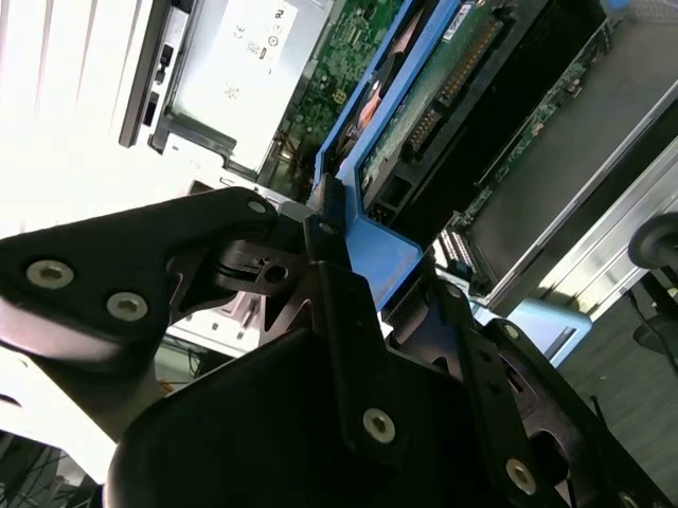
### camera to the surface at column 639, row 62 distance pls
No need to be exact.
The surface at column 639, row 62 sits 0.35 m from the camera.

### camera to the surface at column 228, row 128 distance pls
No need to be exact.
The surface at column 228, row 128 sits 0.31 m from the camera.

### camera to the surface at column 535, row 155 distance pls
No need to be exact.
The surface at column 535, row 155 sits 0.44 m from the camera.

### camera to the surface at column 269, row 96 distance pls
No need to be exact.
The surface at column 269, row 96 sits 0.30 m from the camera.

### camera to the surface at column 571, row 77 distance pls
No need to be exact.
The surface at column 571, row 77 sits 0.42 m from the camera.

### camera to the surface at column 279, row 113 distance pls
No need to be exact.
The surface at column 279, row 113 sits 0.31 m from the camera.

